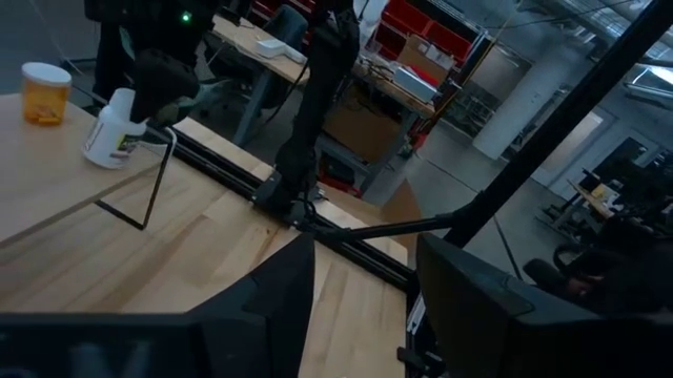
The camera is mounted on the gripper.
> Straight-line distance, gripper fingertips to the bottle at (116, 134)?
~0.420 metres
